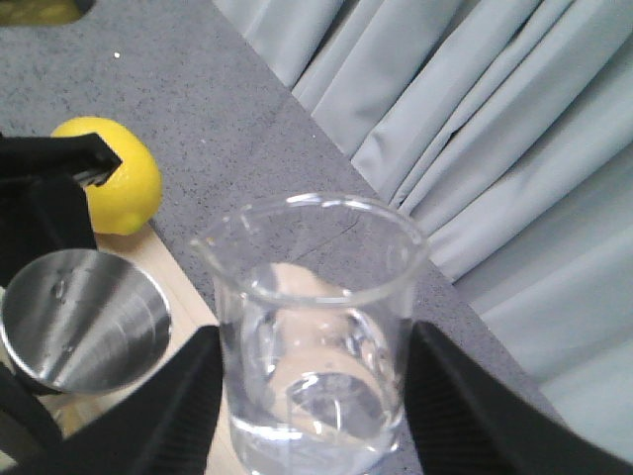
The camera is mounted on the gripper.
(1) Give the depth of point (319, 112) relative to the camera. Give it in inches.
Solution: 24.7 inches
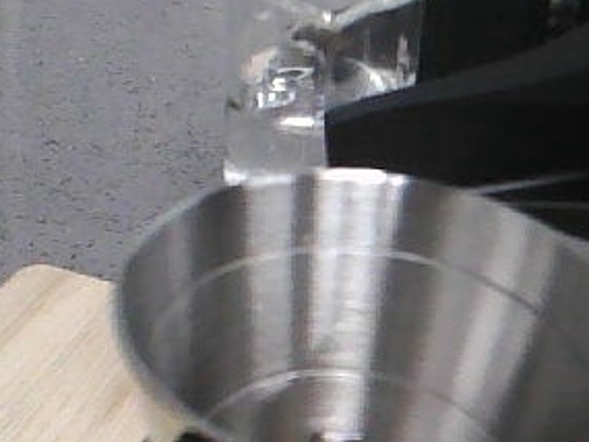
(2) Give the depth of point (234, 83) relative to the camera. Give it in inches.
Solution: 9.2 inches
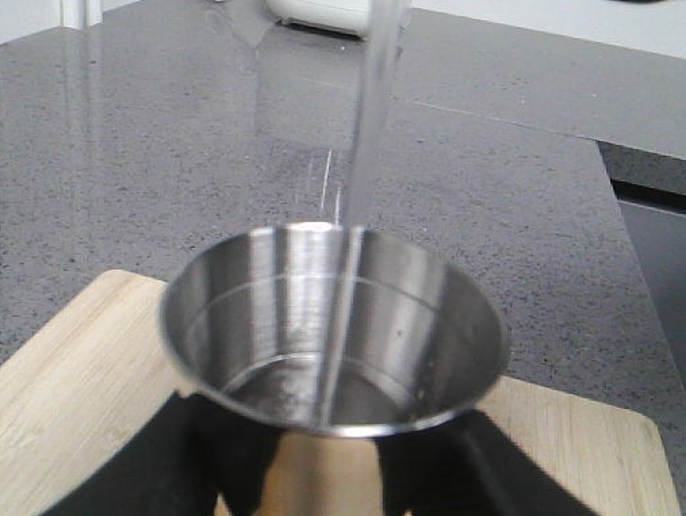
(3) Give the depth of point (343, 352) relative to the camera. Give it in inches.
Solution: 4.7 inches
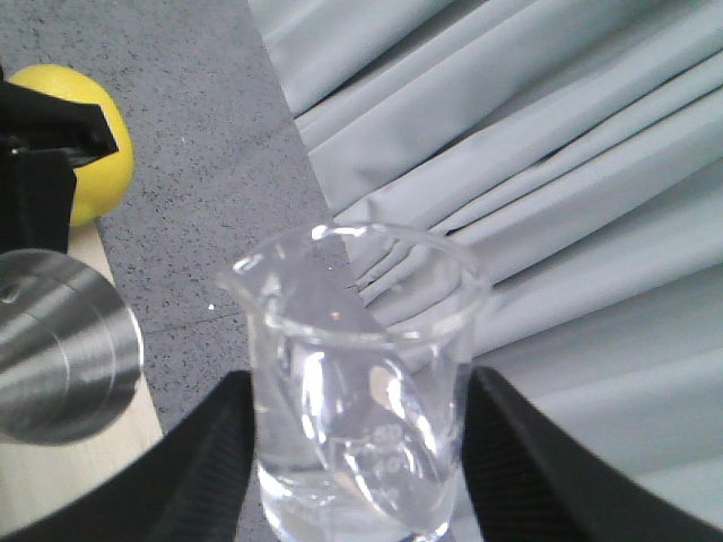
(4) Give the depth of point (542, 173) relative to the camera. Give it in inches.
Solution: 20.3 inches
